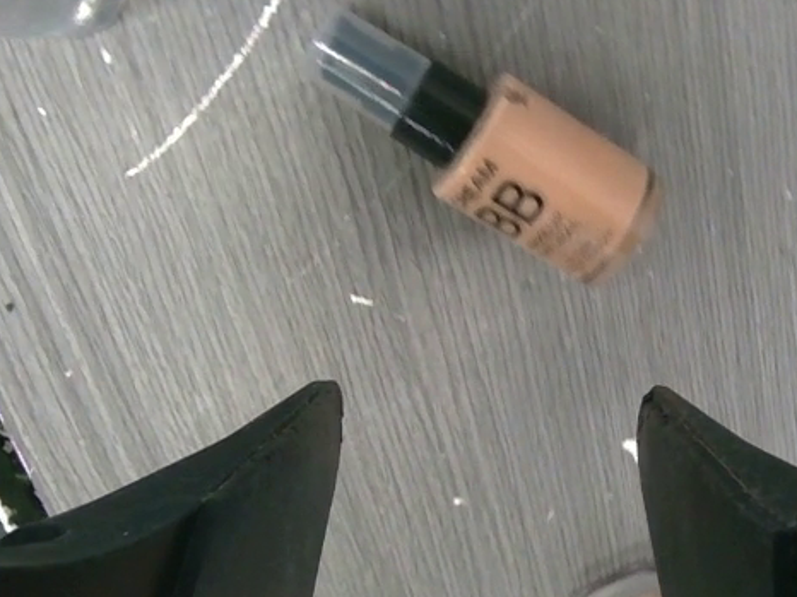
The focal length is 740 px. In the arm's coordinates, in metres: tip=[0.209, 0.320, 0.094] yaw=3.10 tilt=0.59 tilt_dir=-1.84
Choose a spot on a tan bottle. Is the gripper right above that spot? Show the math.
Tan bottle: pixel (536, 178)
Going straight down, the gripper lands at: (447, 289)
Error right in the image ≈ 0.019 m
Error up in the image ≈ 0.038 m
Image right, in the arm's axes = (cos(yaw), sin(yaw)) = (cos(3.10), sin(3.10)) = (-0.999, 0.042)
Image up, in the arm's axes = (-sin(yaw), cos(yaw)) = (-0.042, -0.999)
Move = error right × image right + error up × image up = 0.019 × (-0.999, 0.042) + 0.038 × (-0.042, -0.999) = (-0.021, -0.037) m
Target = tip + move = (0.209, 0.320) + (-0.021, -0.037) = (0.188, 0.283) m
Length of the move = √((-0.021)² + (-0.037)²) = 0.043 m
Lined up (within 0.02 m)? 0.043 ≥ 0.02, so no
